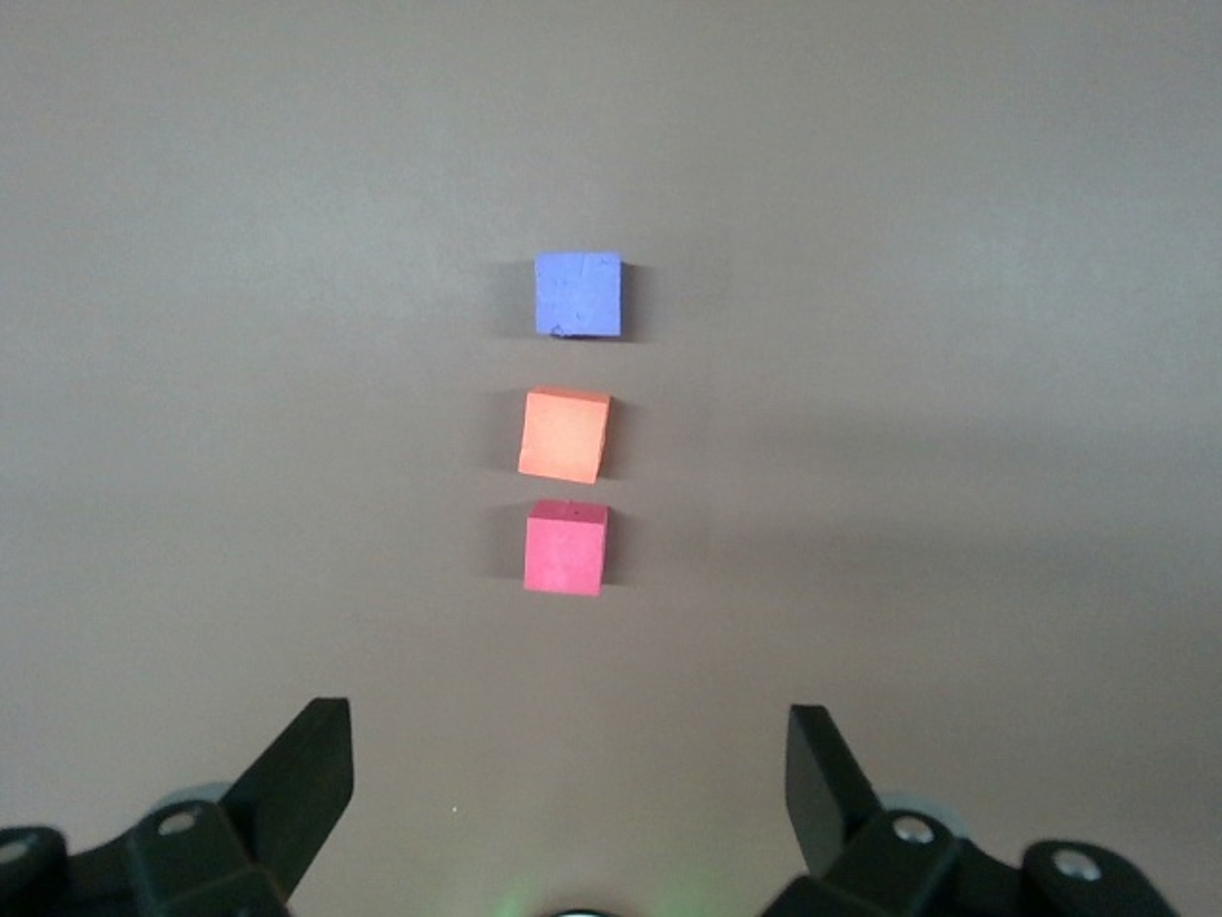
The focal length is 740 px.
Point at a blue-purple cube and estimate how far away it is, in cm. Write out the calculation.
Location: (575, 281)
Edges: (537, 295), (619, 295)
Size in the image = 619 − 537 = 82 px
True size ≈ 6.0 cm
Distance from the camera = focal length × true size / size in the image = 740 × 6.0 / 82 = 54.1 cm
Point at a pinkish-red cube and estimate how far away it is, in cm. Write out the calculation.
Location: (566, 533)
Edges: (560, 591), (569, 501)
Size in the image = √((569 − 560)² + (591 − 501)²) = 90 px
True size ≈ 7.3 cm
Distance from the camera = focal length × true size / size in the image = 740 × 7.3 / 90 = 60.0 cm
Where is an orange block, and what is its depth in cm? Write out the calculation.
Location: (566, 419)
Edges: (557, 479), (569, 390)
Size in the image = √((569 − 557)² + (479 − 390)²) = 90 px
True size ≈ 6.9 cm
Distance from the camera = focal length × true size / size in the image = 740 × 6.9 / 90 = 56.7 cm
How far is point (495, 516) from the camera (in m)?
0.637
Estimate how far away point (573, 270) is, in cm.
53.9
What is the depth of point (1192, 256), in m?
0.577
